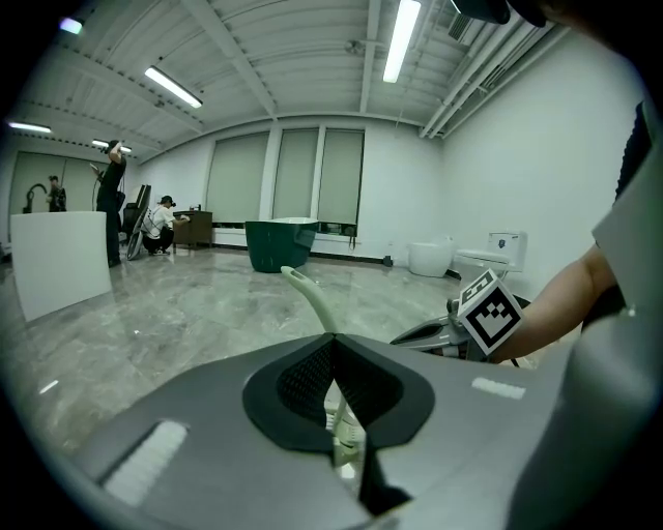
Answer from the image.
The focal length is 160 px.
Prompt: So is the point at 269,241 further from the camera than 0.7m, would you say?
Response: Yes

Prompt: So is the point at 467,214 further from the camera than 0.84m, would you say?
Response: Yes

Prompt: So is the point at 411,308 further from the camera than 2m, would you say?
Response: No

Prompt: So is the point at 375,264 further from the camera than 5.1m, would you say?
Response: No

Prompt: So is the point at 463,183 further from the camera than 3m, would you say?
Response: No

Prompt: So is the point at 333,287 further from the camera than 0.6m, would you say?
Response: Yes

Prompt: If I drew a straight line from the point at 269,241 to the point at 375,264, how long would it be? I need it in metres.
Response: 1.79m

